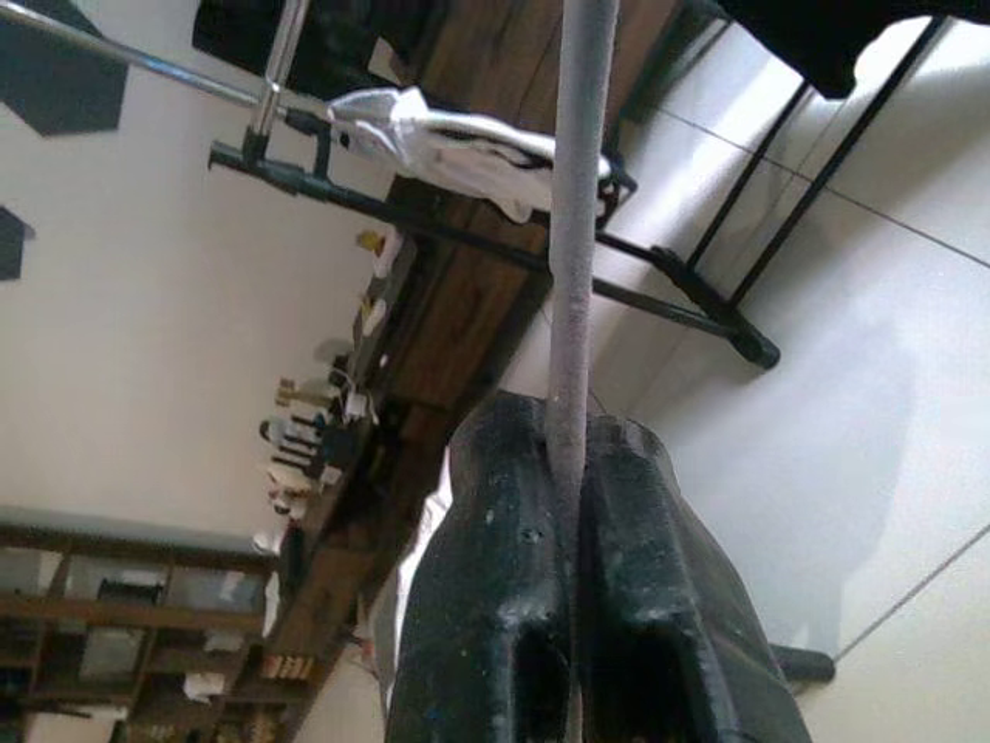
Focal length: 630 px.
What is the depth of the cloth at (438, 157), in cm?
73.5
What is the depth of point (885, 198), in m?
0.909
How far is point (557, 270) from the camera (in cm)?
7.1
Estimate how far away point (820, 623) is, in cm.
83.0
